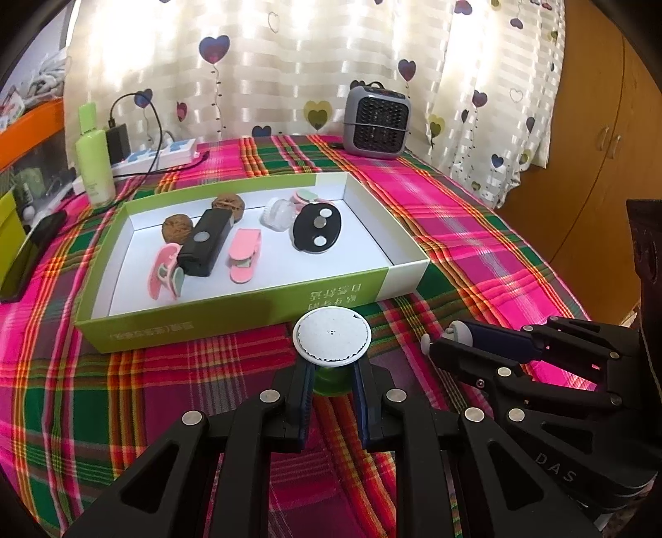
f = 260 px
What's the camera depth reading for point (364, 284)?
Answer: 158 millimetres
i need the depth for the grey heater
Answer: 367 millimetres
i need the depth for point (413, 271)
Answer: 170 millimetres
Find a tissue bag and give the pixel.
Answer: The camera can't see the tissue bag from here.
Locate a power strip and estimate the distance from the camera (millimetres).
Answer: (159, 151), 315 millimetres
